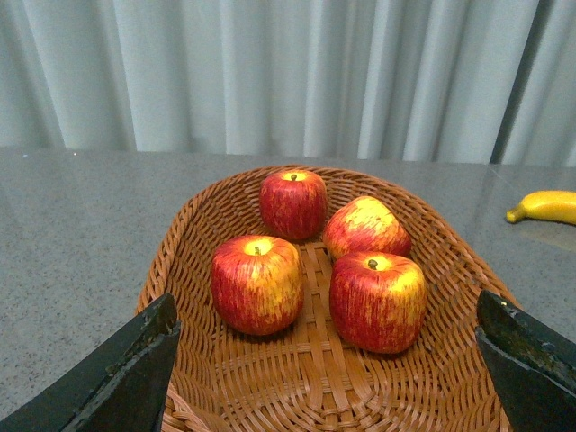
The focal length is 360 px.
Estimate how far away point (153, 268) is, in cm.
25.2
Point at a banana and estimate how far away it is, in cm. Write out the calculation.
Position in the image: (543, 204)
Opposite edges: (540, 219), (541, 191)
Apparent size = √((541 - 540)² + (219 - 191)²) = 28 px
Real size ≈ 3.7 cm
Depth = focal length · real size / apparent size = 360 · 3.7 / 28 = 47.6 cm
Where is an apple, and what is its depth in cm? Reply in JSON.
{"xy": [379, 296], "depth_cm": 22.7}
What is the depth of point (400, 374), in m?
0.241
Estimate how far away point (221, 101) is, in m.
0.633
